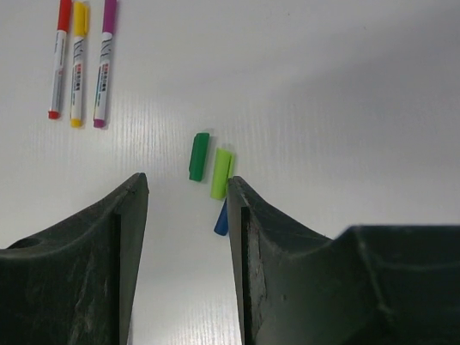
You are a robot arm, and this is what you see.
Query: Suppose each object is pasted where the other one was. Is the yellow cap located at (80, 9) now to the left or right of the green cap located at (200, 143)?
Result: Right.
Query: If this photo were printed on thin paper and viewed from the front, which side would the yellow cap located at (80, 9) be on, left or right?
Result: Left.
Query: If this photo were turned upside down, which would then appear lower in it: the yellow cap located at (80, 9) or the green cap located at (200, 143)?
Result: The yellow cap.
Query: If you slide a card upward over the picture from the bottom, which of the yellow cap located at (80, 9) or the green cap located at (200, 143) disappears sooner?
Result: The green cap.
